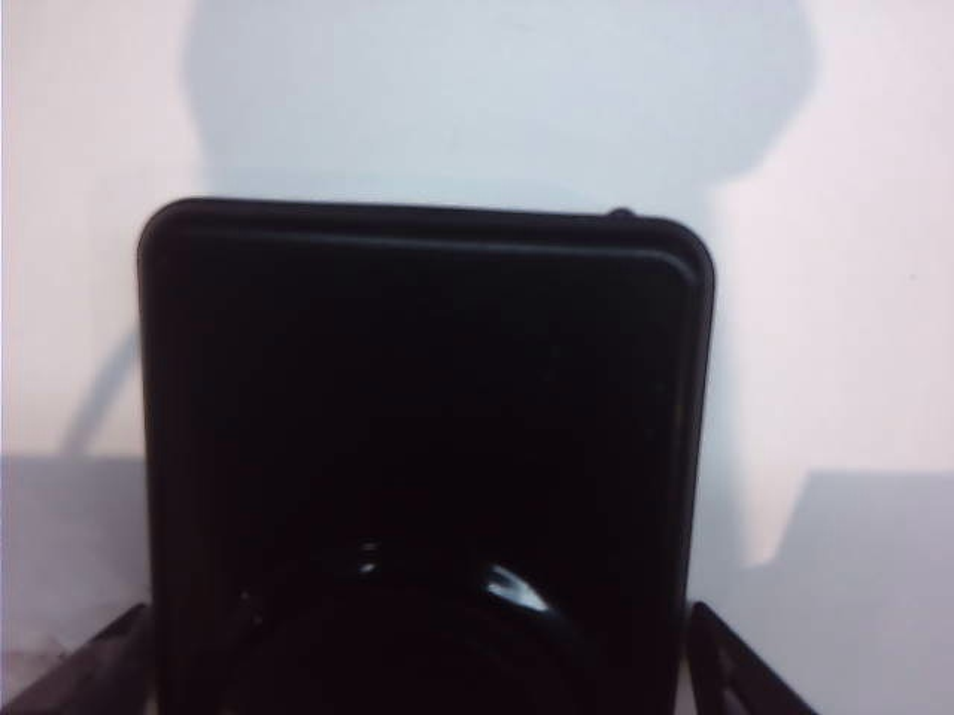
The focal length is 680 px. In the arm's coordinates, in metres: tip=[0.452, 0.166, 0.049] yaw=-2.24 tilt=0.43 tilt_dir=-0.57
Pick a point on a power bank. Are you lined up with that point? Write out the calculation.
Power bank: at (427, 447)
Spot straight below the gripper: (422, 618)
Gap right in the picture ≈ 0.001 m
Gap up in the picture ≈ 0.028 m
Picture right, in the arm's axes = (cos(yaw), sin(yaw)) = (cos(-2.24), sin(-2.24)) = (-0.620, -0.784)
Picture up, in the arm's axes = (-sin(yaw), cos(yaw)) = (0.784, -0.620)
Move = gap right × picture right + gap up × picture up = 0.001 × (-0.620, -0.784) + 0.028 × (0.784, -0.620) = (0.021, -0.018) m
Goal = tip + move = (0.452, 0.166) + (0.021, -0.018) = (0.473, 0.148) m
Length of the move = √(0.021² + (-0.018)²) = 0.028 m
Lined up (within 0.02 m)? 0.028 ≥ 0.02, so no
